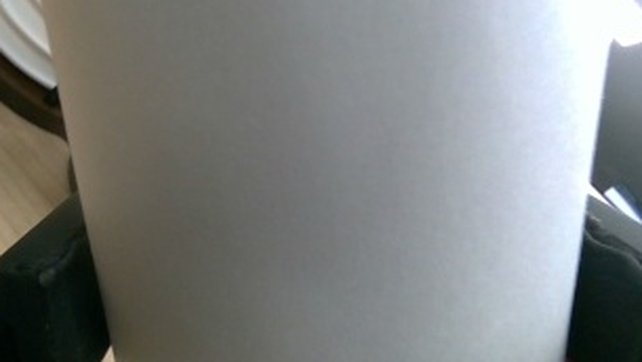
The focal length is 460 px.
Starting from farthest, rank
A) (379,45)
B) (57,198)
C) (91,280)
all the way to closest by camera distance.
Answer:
(57,198)
(91,280)
(379,45)

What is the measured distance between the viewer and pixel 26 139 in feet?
0.664

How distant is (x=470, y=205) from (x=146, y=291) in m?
0.041

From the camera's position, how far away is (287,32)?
43 mm

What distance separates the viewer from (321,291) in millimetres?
52

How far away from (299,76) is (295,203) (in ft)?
0.044

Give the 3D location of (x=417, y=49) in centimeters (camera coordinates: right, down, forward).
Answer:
(0.9, -1.3, 4.5)

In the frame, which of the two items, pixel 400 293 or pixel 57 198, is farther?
pixel 57 198

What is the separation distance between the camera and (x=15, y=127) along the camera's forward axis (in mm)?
202

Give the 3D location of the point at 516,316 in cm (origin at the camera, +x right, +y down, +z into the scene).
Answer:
(2.5, 1.7, 6.0)

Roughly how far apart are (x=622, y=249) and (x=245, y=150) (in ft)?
0.189

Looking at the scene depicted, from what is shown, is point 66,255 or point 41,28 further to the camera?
point 41,28

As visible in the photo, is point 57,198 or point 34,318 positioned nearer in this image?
point 34,318

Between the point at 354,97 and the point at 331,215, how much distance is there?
13 millimetres

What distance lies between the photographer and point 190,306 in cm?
5.5

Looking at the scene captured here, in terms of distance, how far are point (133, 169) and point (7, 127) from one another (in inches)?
7.53

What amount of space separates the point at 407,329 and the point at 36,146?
21.1 centimetres

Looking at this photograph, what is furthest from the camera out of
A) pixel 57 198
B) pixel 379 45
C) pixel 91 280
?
pixel 57 198

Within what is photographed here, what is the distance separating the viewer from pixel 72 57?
0.168 feet

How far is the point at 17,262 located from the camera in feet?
0.194

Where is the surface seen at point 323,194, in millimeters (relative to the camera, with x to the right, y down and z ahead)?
(0, 1, 49)

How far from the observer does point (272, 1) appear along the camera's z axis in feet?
0.139

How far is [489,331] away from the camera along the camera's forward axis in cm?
5.9
